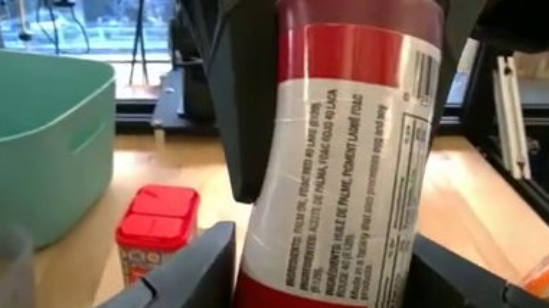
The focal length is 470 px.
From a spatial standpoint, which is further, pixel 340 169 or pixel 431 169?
pixel 431 169

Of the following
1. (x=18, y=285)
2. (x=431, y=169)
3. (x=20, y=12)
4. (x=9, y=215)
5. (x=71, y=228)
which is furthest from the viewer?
(x=20, y=12)

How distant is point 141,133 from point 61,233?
8.30 inches

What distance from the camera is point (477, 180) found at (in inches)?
21.22

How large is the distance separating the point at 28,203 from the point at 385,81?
35.2cm

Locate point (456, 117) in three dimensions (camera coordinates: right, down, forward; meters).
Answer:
(0.248, -0.050, 0.644)

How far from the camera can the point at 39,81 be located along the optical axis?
47.3 centimetres

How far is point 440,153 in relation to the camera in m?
0.590

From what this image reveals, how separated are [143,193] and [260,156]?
0.263 m

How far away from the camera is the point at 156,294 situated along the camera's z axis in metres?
0.069

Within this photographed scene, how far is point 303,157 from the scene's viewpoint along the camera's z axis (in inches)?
3.18

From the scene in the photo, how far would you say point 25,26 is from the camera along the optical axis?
2143mm

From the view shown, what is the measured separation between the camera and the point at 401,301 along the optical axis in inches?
3.34

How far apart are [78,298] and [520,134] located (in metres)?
0.504

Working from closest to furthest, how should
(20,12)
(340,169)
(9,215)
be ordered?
(340,169), (9,215), (20,12)

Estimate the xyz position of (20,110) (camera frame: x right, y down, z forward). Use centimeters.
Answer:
(-27.1, -4.7, 49.0)

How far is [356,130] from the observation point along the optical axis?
79 millimetres

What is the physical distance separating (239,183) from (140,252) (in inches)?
9.02

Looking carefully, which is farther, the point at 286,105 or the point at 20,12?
the point at 20,12

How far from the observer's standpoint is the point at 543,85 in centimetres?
331.9

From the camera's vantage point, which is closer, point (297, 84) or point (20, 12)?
point (297, 84)

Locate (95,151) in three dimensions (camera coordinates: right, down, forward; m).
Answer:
(-0.165, -0.002, 0.426)

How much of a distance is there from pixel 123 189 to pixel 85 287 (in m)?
0.140
